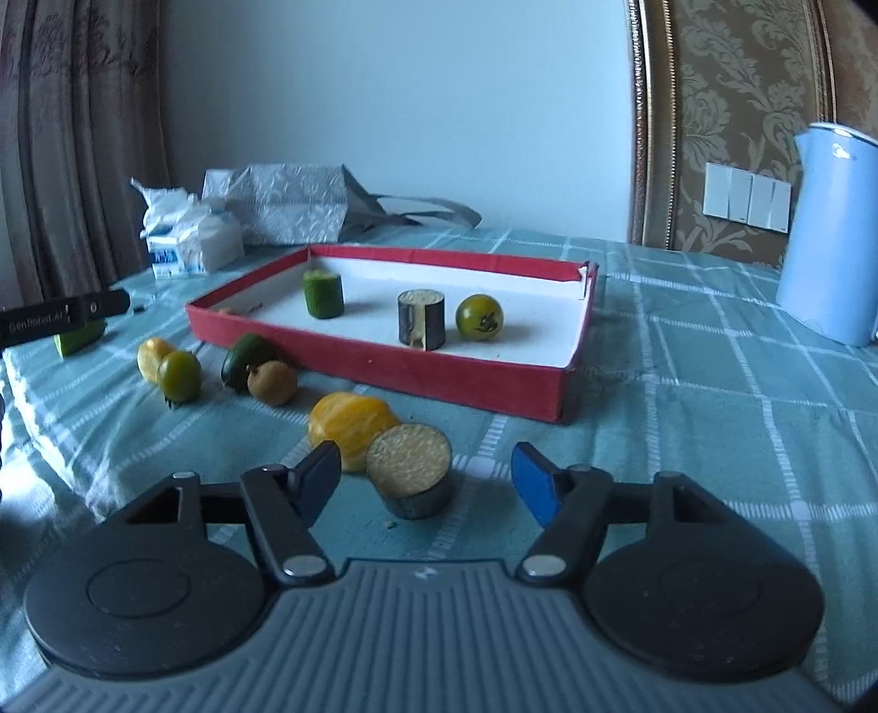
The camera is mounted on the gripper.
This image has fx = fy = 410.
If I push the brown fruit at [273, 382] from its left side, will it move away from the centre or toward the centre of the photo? toward the centre
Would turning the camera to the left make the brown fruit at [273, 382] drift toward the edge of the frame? no
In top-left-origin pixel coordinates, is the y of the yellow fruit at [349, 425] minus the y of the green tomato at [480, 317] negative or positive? positive
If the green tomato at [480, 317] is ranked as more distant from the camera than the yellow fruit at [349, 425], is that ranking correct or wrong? correct
